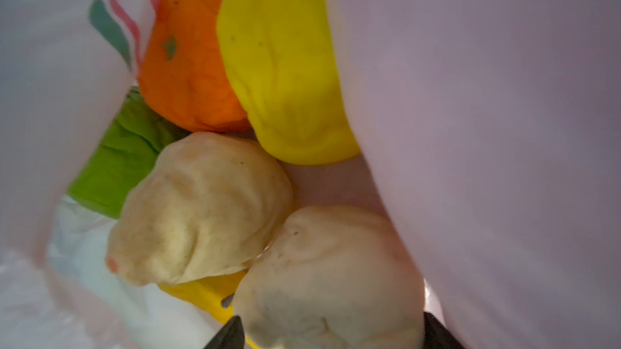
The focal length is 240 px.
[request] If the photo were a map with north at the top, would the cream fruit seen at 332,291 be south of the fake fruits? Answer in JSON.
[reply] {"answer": "yes"}
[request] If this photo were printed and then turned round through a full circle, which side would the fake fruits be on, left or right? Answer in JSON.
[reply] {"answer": "left"}
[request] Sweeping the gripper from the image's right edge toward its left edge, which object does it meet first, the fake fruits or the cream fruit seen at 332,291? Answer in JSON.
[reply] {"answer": "the cream fruit"}
